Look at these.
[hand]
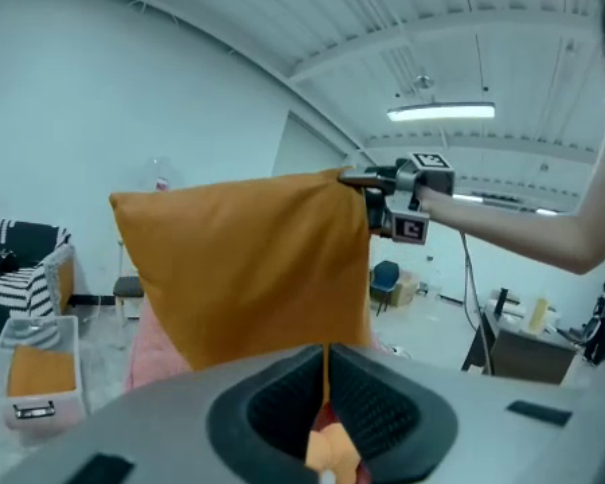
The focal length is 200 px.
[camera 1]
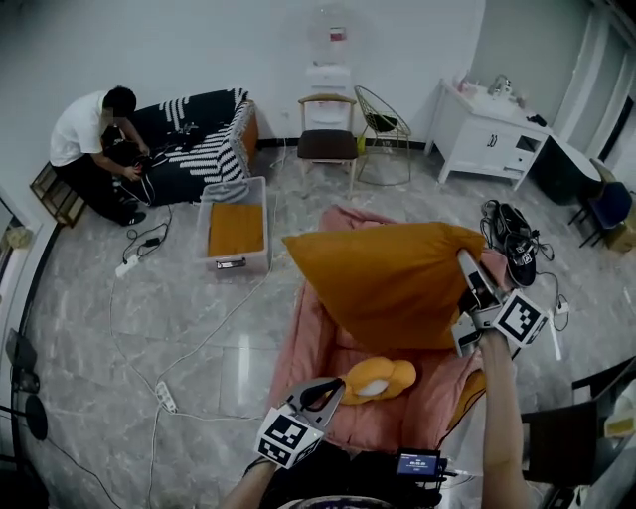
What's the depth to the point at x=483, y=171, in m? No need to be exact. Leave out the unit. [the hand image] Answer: 2.9
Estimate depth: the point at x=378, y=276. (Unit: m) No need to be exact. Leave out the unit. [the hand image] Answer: 3.1
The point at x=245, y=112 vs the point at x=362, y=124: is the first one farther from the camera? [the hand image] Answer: no
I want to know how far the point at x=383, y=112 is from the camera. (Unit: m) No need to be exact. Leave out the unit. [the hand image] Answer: 2.5
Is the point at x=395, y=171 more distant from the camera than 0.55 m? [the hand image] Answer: no
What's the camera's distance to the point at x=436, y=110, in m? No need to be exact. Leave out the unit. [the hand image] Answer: 1.6
